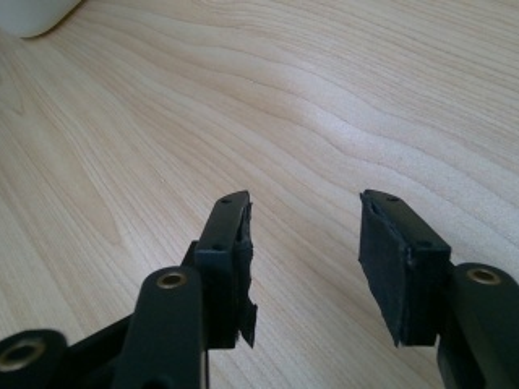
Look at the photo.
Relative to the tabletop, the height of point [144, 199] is 0.0 in.
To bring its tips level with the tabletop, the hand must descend 1.8 in.
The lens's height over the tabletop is 5.9 in.
